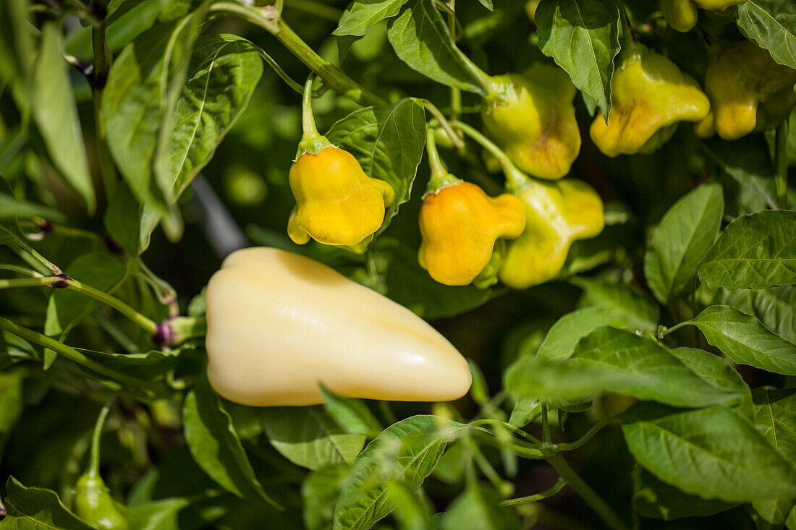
**The orange-tinged pepper at (646,104) is less than 5.2 inches from camera, true? Format: JSON**
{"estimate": false}

**Looking at this photo, what's the depth of pixel (653,102)? I need it in inches. Format: JSON**
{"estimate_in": 12.7}

**How far into the scene is the green leaf at (615,373), counting from the camera? I need it in inches. Format: JSON**
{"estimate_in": 10.4}

**Could you figure out which of the unripe pepper at (318,338) and pixel (72,161) is farther away? Format: JSON**
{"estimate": "unripe pepper at (318,338)"}

**What distance separates the green leaf at (615,373) from the orange-tinged pepper at (646,104)? I need it in inches. Format: JSON**
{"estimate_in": 4.9}

**Tell me how far into the scene pixel (637,61) sits, measured from the camera. I need it in inches. Format: JSON**
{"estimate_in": 12.8}

